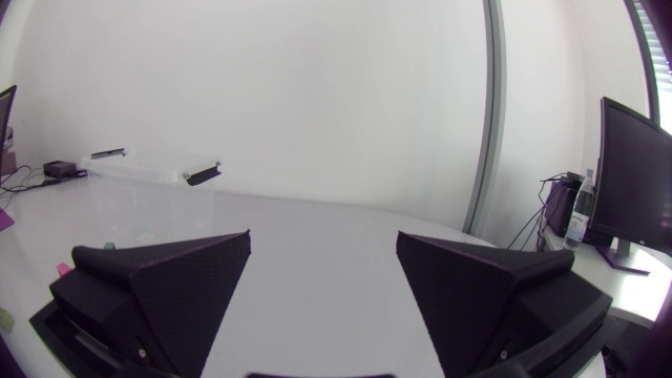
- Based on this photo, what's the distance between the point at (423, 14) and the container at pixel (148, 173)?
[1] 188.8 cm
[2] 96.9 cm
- [2] 96.9 cm
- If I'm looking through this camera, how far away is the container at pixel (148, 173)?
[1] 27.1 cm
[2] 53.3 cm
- [1] 27.1 cm
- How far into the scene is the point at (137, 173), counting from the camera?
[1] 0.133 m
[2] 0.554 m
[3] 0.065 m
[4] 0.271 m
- [4] 0.271 m
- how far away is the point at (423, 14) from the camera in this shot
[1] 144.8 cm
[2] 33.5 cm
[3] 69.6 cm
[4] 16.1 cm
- [3] 69.6 cm
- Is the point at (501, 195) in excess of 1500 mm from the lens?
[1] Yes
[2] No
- [2] No
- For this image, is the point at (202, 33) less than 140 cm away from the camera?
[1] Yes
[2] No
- [1] Yes
